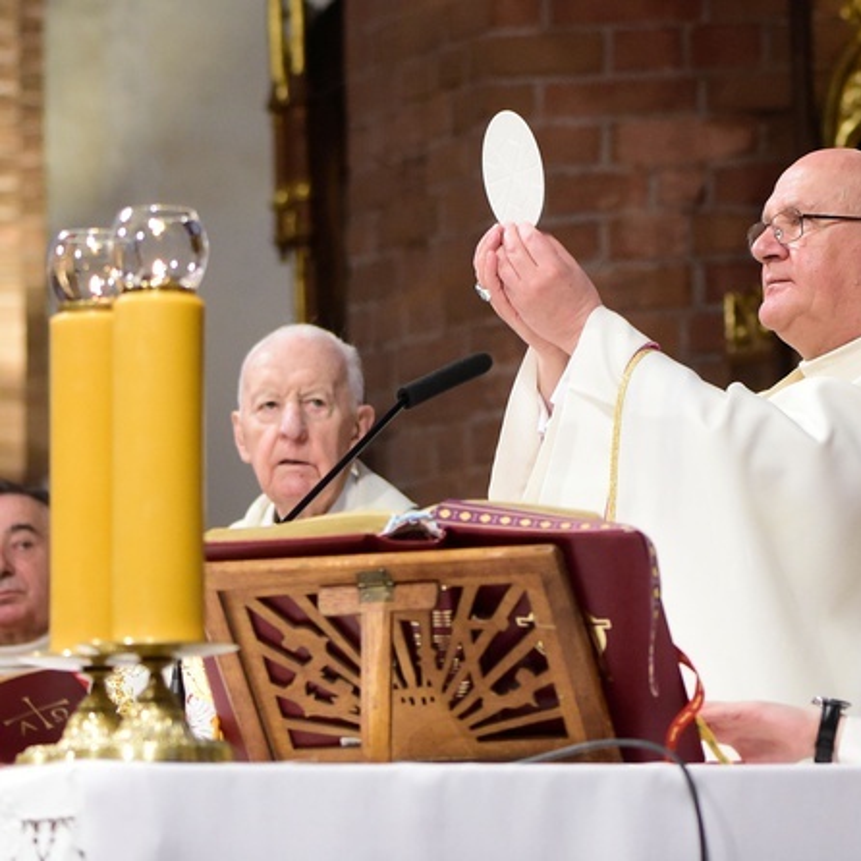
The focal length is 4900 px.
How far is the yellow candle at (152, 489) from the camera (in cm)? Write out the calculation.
Opposite edges: (157, 289), (157, 644)
True size across the line of sight ~ 27.8 cm
Size in pixels = 644 - 289 = 355 px
Depth = focal length * true size / size in pixels = 4900 * 27.8 / 355 = 383.7 cm
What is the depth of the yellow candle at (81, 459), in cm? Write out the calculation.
Opposite edges: (79, 309), (79, 652)
True size across the line of sight ~ 27.3 cm
Size in pixels = 652 - 309 = 343 px
Depth = focal length * true size / size in pixels = 4900 * 27.3 / 343 = 390.0 cm
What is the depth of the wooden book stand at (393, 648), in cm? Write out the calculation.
Opposite edges: (208, 671), (593, 650)
True size across the line of sight ~ 34.6 cm
Size in pixels = sqrt((593 - 208)**2 + (671 - 650)**2) = 386 px
Depth = focal length * true size / size in pixels = 4900 * 34.6 / 386 = 439.2 cm
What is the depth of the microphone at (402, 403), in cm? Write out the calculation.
Opposite edges: (281, 520), (492, 358)
True size across the line of sight ~ 34.5 cm
Size in pixels = sqrt((492 - 281)**2 + (520 - 358)**2) = 266 px
Depth = focal length * true size / size in pixels = 4900 * 34.5 / 266 = 635.5 cm
